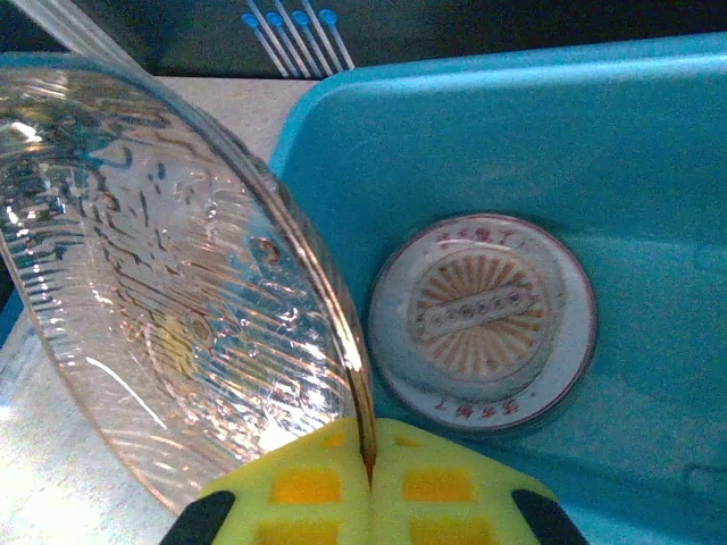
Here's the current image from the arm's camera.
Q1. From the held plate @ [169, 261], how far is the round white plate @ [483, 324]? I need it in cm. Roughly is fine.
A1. Close to 27 cm.

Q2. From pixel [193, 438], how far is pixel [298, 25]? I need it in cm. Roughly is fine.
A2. Close to 48 cm.

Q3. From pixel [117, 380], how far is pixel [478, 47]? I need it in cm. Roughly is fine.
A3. Close to 42 cm.

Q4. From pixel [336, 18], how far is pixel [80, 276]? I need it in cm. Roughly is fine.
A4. Close to 42 cm.

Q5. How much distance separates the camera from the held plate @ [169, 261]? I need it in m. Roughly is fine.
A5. Close to 0.12 m.

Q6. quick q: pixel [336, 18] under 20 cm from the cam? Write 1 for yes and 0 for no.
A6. 0

